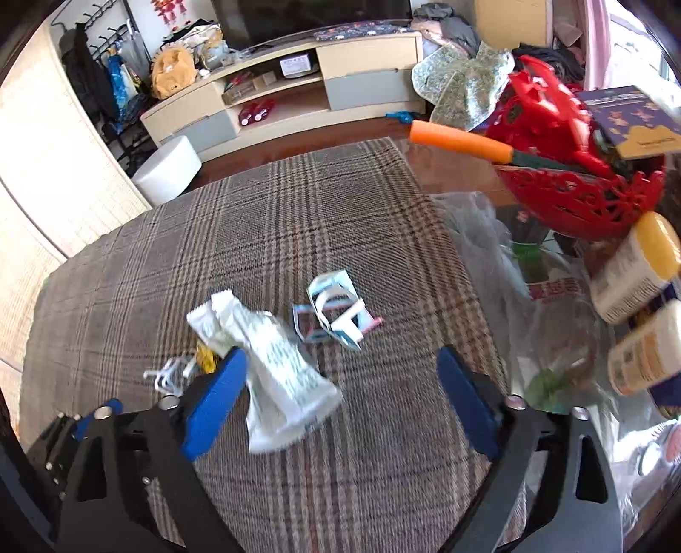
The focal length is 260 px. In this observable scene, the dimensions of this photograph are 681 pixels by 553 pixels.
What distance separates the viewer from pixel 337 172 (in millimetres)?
284

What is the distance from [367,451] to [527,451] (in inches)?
4.56

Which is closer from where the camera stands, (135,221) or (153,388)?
(153,388)

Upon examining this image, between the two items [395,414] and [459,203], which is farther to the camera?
[459,203]

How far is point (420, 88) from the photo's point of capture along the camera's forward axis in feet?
3.156

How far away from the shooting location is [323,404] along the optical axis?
13.9 cm

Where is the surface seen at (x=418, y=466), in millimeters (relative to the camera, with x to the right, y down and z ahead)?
(48, 114, 125)

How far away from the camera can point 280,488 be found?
129 millimetres

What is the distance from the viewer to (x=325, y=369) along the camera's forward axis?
17.1 cm

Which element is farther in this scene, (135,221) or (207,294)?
(135,221)

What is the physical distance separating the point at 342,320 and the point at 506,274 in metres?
0.240

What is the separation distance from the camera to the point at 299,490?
12.7 cm

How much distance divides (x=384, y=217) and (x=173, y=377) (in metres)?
0.241

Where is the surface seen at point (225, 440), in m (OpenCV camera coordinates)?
(-0.084, 0.118, 0.152)

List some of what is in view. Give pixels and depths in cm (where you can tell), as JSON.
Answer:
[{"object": "clear plastic bag", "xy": [490, 243]}, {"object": "carton", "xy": [336, 317]}, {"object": "white wrapper", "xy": [277, 370], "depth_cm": 14.4}]

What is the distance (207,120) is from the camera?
104.2cm

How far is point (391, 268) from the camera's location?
203 mm

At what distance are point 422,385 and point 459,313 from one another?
0.189 ft
